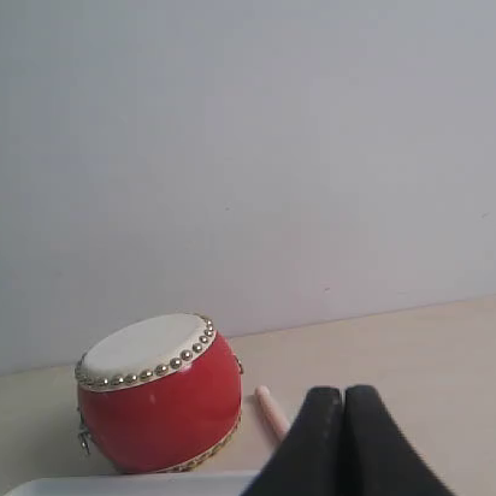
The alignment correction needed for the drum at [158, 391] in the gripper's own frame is 5.8 in to the left and 7.7 in down.
